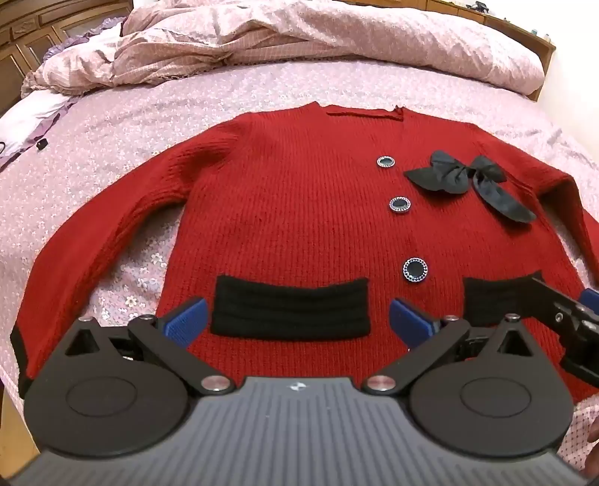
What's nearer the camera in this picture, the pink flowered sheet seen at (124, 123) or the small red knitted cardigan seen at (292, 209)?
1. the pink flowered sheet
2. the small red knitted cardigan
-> 2
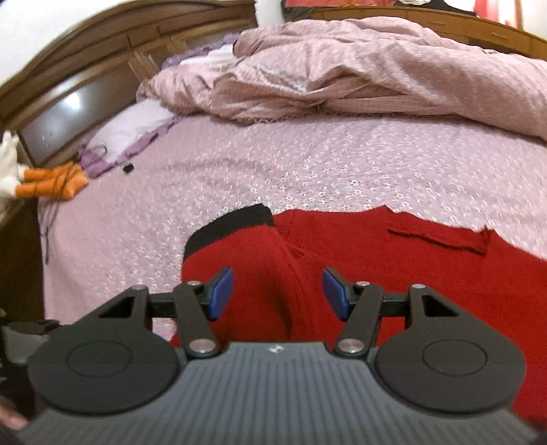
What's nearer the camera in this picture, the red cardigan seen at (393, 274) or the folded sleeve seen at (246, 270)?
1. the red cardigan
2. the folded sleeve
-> 2
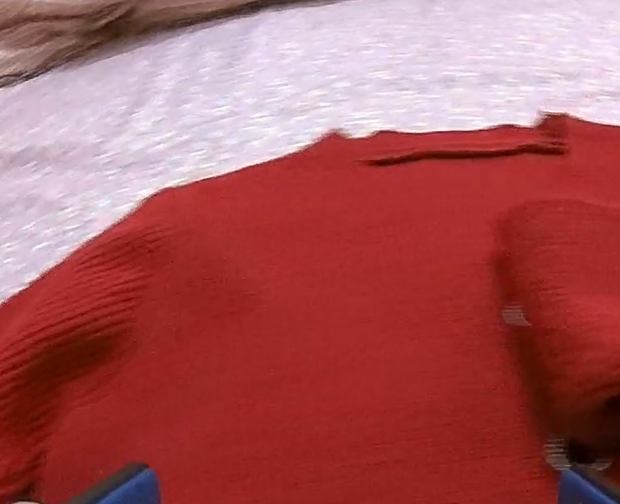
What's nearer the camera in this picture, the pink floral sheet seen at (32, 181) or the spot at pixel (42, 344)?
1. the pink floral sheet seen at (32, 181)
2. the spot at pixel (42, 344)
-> 2
